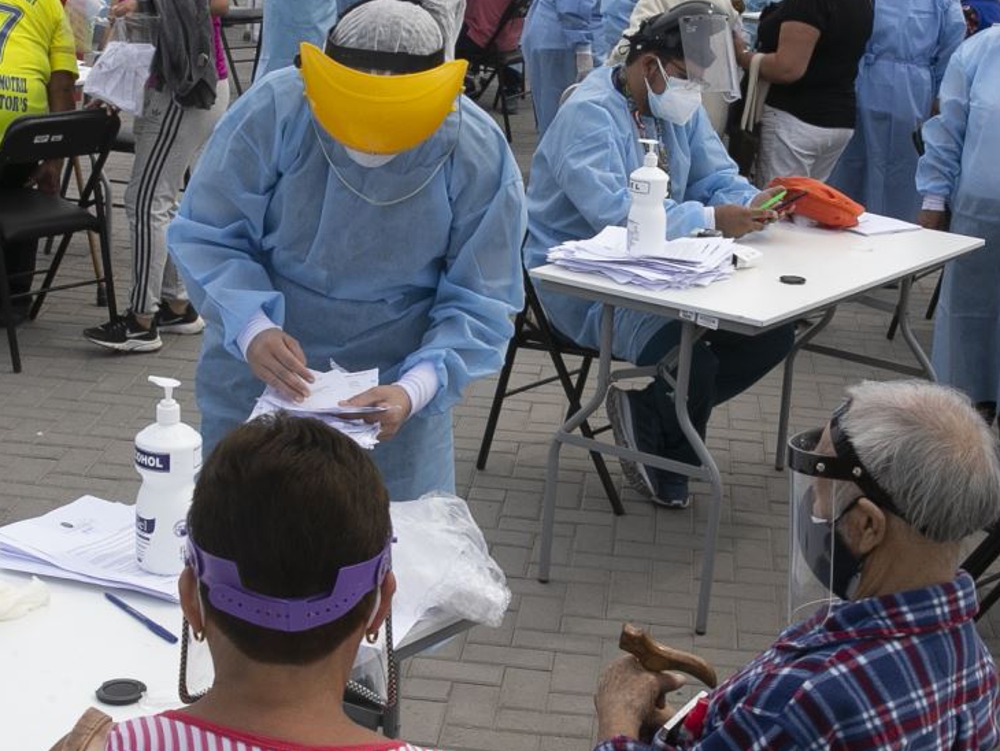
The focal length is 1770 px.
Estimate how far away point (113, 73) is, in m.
6.496
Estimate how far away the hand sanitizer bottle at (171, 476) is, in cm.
277.7
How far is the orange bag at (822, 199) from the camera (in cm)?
573.4
